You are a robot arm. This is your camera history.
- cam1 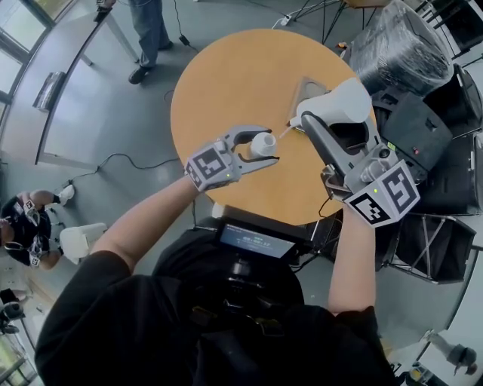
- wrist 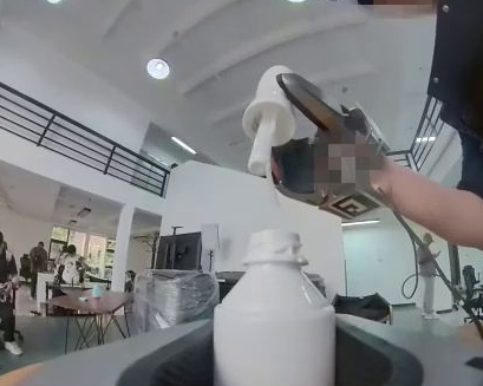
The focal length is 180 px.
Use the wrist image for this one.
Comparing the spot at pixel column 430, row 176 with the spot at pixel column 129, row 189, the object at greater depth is the spot at pixel column 129, row 189.
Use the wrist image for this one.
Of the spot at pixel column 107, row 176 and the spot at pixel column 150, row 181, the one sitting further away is the spot at pixel column 150, row 181.
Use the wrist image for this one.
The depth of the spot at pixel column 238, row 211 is 3.8m.
